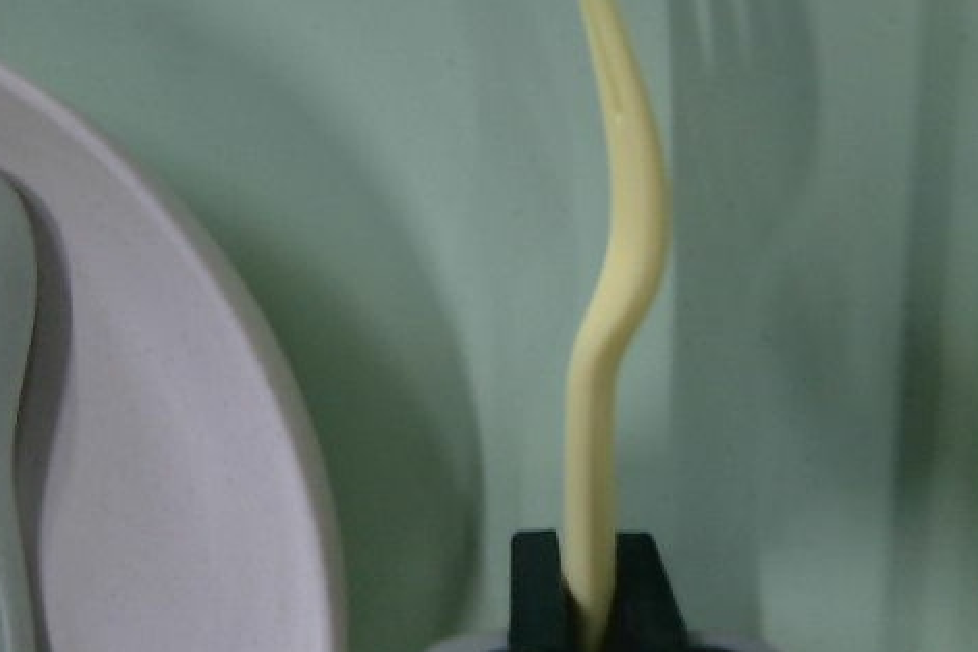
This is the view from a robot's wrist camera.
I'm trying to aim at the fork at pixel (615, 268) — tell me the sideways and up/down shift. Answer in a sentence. For a straight-on approach to the fork at pixel (615, 268), shift the end effector 0.4 cm to the right and 5.6 cm up.
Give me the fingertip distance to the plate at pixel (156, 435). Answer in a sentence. The gap from the gripper tips to the plate at pixel (156, 435) is around 8.7 cm.
